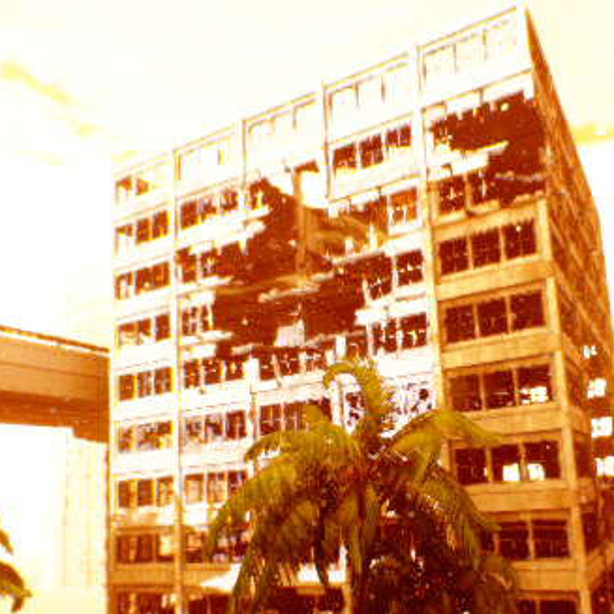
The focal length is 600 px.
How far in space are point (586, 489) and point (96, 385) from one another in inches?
1147

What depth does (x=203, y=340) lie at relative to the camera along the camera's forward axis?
32.9 m

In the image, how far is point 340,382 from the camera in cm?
2746

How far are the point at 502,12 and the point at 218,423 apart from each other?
28144 mm

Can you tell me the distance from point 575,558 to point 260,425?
52.0 ft

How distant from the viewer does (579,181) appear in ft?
126

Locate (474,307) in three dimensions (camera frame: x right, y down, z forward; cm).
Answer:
(708, 5, 2485)

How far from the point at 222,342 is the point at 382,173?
11.9 m

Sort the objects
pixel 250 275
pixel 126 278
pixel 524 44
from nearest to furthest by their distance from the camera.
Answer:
pixel 524 44 → pixel 126 278 → pixel 250 275

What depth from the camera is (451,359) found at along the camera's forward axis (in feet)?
81.0

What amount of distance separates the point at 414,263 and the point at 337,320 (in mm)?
9314

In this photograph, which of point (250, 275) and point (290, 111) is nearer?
point (290, 111)

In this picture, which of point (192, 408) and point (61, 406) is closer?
point (192, 408)

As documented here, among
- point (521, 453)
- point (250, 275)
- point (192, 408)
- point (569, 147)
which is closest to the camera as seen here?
point (521, 453)

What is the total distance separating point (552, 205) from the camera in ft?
89.0

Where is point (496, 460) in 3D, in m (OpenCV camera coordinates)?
(15.43, 12.43, 45.88)

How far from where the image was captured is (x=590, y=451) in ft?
82.0

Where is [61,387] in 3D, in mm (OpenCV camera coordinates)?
(-14068, 4957, 36723)

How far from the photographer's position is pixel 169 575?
3046cm

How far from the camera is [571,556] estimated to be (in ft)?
66.1

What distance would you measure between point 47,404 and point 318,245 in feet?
65.1

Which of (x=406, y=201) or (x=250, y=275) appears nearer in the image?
(x=406, y=201)

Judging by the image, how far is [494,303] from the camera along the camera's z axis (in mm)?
27142
